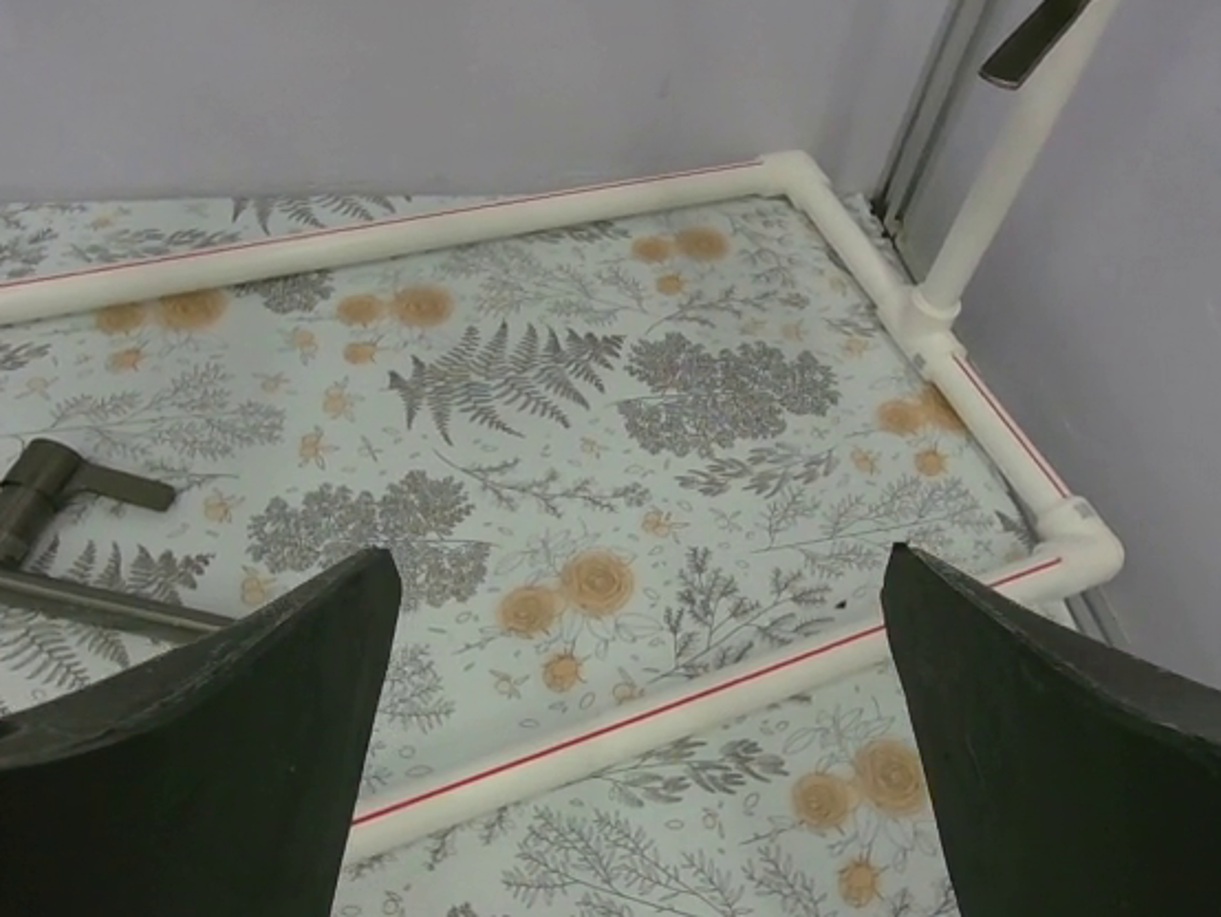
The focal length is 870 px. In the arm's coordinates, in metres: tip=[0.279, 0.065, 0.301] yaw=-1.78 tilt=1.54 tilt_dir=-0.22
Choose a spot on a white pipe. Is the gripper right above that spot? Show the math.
White pipe: at (1043, 93)
Where the gripper would land: (580, 912)
Gap right in the image ≈ 0.214 m
Gap up in the image ≈ 0.333 m
Image right, in the arm's axes = (cos(yaw), sin(yaw)) = (cos(-1.78), sin(-1.78)) = (-0.208, -0.978)
Image up, in the arm's axes = (-sin(yaw), cos(yaw)) = (0.978, -0.208)
Move = gap right × image right + gap up × image up = 0.214 × (-0.208, -0.978) + 0.333 × (0.978, -0.208) = (0.281, -0.279) m
Goal = tip + move = (0.279, 0.065) + (0.281, -0.279) = (0.560, -0.214) m
Length of the move = √(0.281² + (-0.279)²) = 0.396 m
Lined up (within 0.02 m)? 0.396 ≥ 0.02, so no
